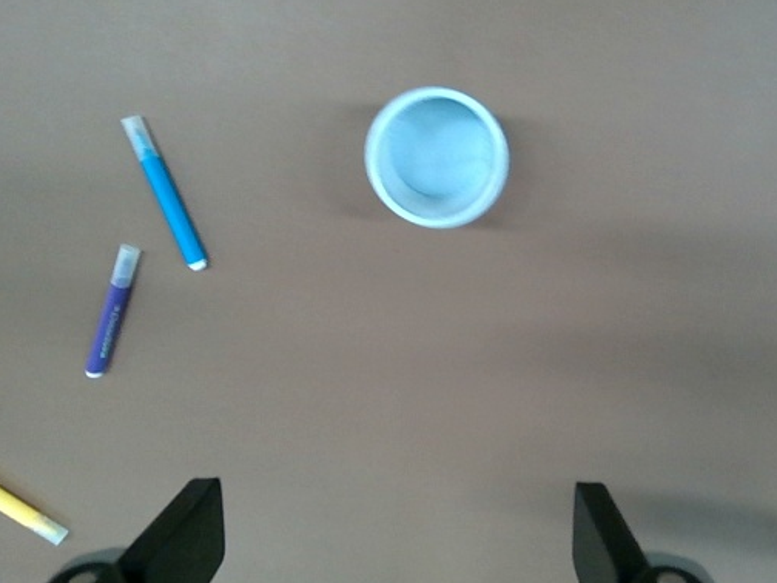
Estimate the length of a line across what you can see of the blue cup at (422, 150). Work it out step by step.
Actual span ≈ 9.5 cm
Endpoints: (372, 125), (502, 190)
Apparent span = √((502 - 372)² + (190 - 125)²) = 145 px
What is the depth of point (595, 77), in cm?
46.4
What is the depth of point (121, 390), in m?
0.557
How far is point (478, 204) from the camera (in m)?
0.405
